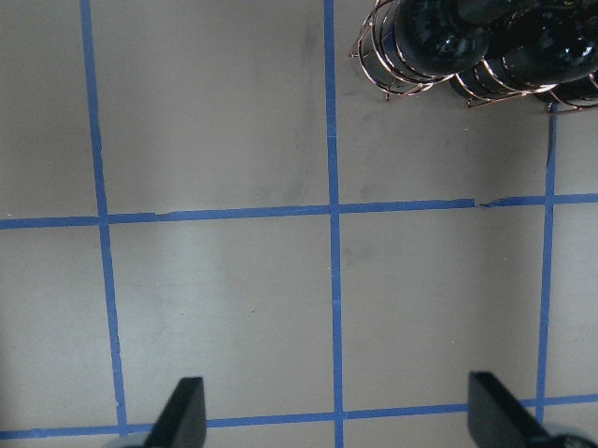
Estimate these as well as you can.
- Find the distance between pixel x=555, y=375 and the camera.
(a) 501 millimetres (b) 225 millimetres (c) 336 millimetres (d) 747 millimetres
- a
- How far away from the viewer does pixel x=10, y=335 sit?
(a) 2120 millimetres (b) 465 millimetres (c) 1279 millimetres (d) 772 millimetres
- b
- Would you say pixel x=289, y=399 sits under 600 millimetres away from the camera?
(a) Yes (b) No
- a
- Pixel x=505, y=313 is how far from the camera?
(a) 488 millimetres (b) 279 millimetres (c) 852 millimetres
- a
